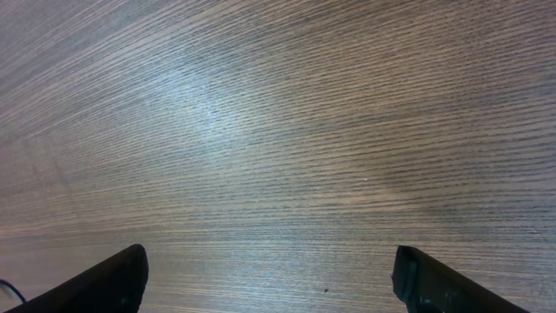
**Camera-to-pixel (x=532, y=96) range, in inches? No need to be exact. Tell me briefly.**
5 inches.

**Report the depth value at pixel (x=379, y=69). [inches] No need to be exact. Answer in a sentence.**
I'd say 6 inches.

**Tell me how far it is between pixel (x=204, y=208) and pixel (x=379, y=69). [inches] No need to be exact. Answer in a sentence.**
I get 6 inches.

**How much more distant from the viewpoint is pixel (x=23, y=157) than pixel (x=278, y=199), in inches? No need to be exact. Answer in a sentence.**
It's 4 inches farther away.

**Judging by depth only, is pixel (x=129, y=229) nearer to the viewer than pixel (x=204, y=208)? (yes/no)**
No.

**Depth to pixel (x=522, y=53), please. [inches] No need to be exact. Tell me briefly.**
5 inches or so.

